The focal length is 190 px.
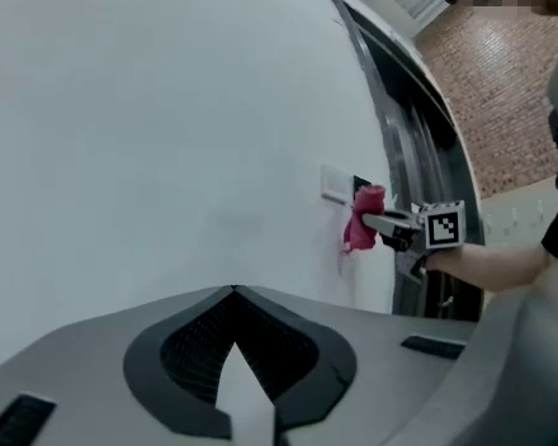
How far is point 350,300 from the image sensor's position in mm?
452

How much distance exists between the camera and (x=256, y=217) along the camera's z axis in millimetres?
353

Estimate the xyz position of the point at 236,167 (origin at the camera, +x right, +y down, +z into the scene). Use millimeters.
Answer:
(-78, -103, 342)

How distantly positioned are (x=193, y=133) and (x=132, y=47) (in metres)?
0.269

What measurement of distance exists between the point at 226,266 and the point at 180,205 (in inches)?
4.98

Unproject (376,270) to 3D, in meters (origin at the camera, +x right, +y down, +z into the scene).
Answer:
(0.259, 0.132, 0.514)

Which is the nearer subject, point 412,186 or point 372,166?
point 372,166

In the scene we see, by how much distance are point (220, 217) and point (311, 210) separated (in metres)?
0.200

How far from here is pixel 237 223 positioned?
33.2cm

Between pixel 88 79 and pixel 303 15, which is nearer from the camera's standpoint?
pixel 88 79

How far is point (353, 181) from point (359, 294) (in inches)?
11.10

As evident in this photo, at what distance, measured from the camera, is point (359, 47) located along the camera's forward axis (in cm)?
74.7

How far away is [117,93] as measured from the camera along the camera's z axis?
0.219 meters

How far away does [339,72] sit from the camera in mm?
604

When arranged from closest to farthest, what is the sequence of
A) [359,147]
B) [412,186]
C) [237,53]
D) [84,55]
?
[84,55] < [237,53] < [359,147] < [412,186]

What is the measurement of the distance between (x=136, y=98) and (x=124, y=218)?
0.231 meters

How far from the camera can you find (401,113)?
1338 mm

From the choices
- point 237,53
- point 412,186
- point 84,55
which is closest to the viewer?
point 84,55

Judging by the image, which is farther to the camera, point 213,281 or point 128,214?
point 213,281

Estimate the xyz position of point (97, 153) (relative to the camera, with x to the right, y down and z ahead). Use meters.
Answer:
(-0.292, -0.100, 0.209)

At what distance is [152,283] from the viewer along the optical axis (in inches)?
9.89

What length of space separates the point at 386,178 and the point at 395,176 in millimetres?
31

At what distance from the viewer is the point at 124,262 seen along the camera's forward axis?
231mm
